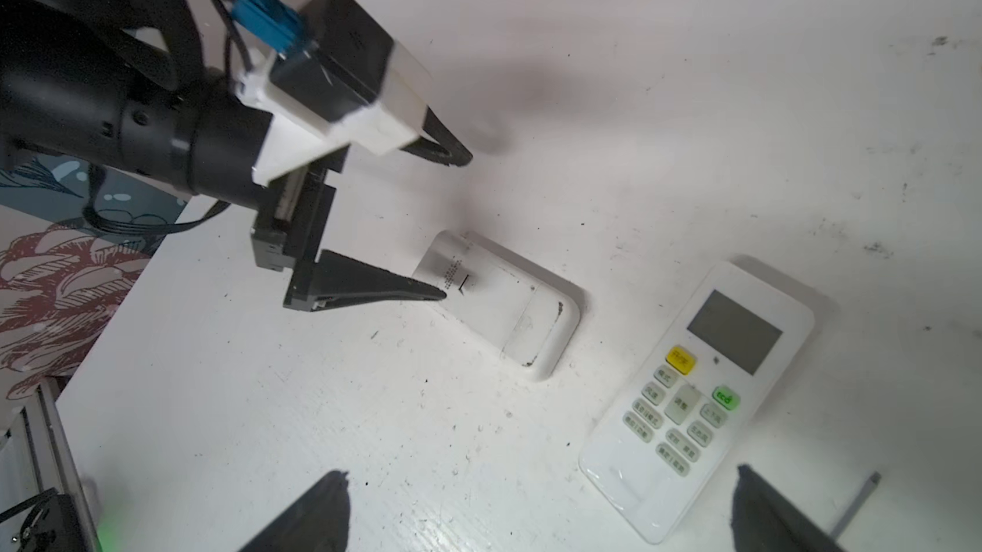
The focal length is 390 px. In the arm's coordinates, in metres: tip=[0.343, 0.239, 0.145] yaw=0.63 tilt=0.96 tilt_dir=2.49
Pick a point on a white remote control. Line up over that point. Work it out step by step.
White remote control: pixel (666, 433)
Going straight down, the gripper lands at: (627, 475)
Offset right in the picture ≈ 0.021 m
Offset up in the picture ≈ 0.017 m
Picture right, in the arm's axes = (cos(yaw), sin(yaw)) = (cos(0.63), sin(0.63)) = (0.808, 0.589)
Picture up, in the arm's axes = (-sin(yaw), cos(yaw)) = (-0.589, 0.808)
Move = offset right × picture right + offset up × picture up = 0.021 × (0.808, 0.589) + 0.017 × (-0.589, 0.808) = (0.007, 0.026) m
New position = tip + move = (0.343, 0.239) + (0.007, 0.026) = (0.350, 0.265) m
Distance to move = √(0.007² + 0.026²) = 0.027 m
Lined up before the move (within 0.02 m)? 0.027 ≥ 0.02, so no
